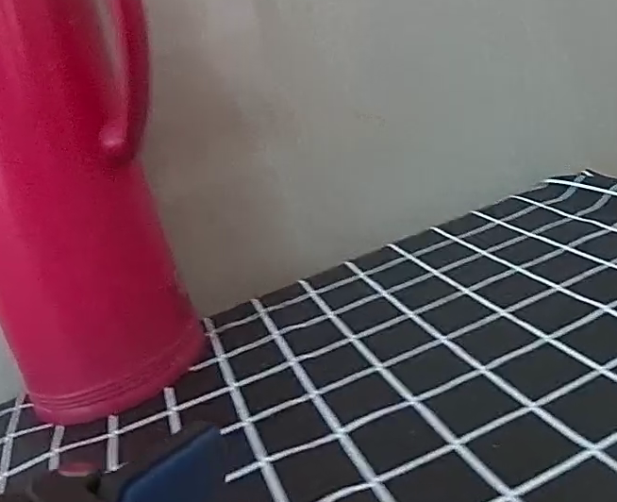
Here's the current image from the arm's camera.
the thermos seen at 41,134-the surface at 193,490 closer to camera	surface at 193,490
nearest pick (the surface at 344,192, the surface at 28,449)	surface at 28,449
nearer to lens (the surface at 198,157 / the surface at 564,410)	surface at 564,410
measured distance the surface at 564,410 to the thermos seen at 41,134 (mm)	319
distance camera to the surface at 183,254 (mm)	539
